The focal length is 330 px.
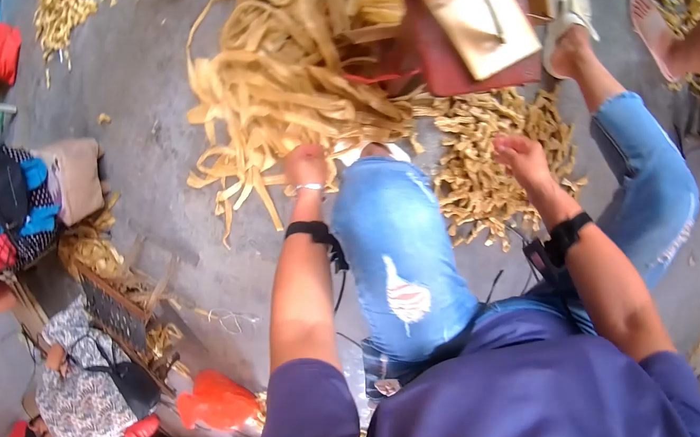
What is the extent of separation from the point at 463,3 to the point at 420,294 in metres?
0.278

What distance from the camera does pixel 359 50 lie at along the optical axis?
0.598 m

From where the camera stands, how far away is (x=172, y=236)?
1008 mm

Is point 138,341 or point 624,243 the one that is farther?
point 138,341

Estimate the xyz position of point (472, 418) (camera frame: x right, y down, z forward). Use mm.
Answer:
(91, 145, 190)

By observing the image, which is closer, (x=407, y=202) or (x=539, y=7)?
(x=407, y=202)

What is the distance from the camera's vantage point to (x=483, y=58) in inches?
9.77

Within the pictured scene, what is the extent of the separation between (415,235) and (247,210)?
72.6 centimetres

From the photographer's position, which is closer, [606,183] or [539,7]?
[539,7]

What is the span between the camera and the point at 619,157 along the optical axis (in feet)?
1.156

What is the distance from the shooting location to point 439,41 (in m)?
0.260

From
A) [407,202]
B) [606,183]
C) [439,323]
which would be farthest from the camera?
[606,183]

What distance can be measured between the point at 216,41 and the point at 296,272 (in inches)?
25.86

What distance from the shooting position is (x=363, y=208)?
11.28 inches

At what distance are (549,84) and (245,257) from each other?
0.977m

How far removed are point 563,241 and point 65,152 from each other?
49.12 inches

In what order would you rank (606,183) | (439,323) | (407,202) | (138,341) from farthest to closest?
(138,341) → (606,183) → (439,323) → (407,202)

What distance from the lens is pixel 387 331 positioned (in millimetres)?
363

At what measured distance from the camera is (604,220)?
0.365 m

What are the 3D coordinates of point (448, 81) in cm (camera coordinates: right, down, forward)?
(9.2, -12.6, 27.1)

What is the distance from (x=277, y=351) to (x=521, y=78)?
15.11 inches

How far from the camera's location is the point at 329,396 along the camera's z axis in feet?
0.834

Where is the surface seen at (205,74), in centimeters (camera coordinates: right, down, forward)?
(-37.4, -37.5, 72.5)
